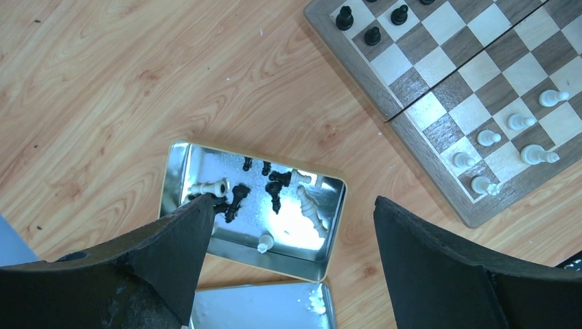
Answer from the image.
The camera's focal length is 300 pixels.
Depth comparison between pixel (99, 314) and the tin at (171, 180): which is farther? the tin at (171, 180)
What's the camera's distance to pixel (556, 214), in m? 0.318 m
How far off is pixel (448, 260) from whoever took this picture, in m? 0.079 m
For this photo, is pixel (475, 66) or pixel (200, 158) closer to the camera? pixel (475, 66)
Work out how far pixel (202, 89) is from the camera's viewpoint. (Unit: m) 0.347 m
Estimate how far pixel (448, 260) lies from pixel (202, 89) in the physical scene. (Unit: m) 0.330 m
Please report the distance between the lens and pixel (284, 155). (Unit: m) 0.347 m
